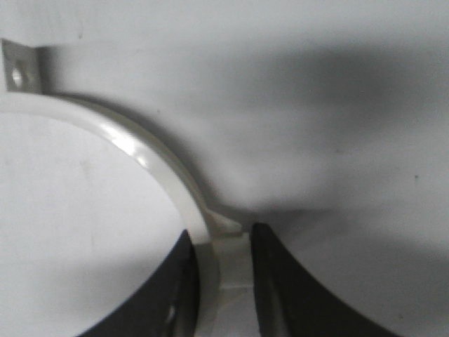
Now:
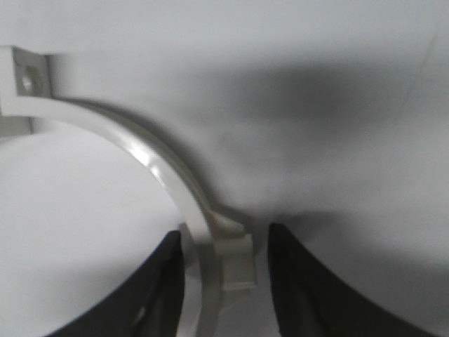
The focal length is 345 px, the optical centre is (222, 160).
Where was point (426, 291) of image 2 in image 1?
out of view
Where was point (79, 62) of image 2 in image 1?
out of view
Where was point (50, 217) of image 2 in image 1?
out of view
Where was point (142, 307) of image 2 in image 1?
on the gripper
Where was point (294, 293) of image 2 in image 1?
on the gripper
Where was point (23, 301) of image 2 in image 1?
out of view
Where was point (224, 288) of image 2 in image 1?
moved
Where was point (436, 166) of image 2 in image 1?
out of view
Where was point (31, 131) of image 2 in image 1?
out of view
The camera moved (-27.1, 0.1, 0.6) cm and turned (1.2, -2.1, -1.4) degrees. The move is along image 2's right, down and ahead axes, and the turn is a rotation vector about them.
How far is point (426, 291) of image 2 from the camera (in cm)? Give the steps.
Same point in image 1: out of view, so can't triangulate
Depth by eye ≈ 12.9 cm
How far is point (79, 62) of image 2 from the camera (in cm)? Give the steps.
Same point in image 1: out of view, so can't triangulate
Depth by eye ≈ 12.2 cm
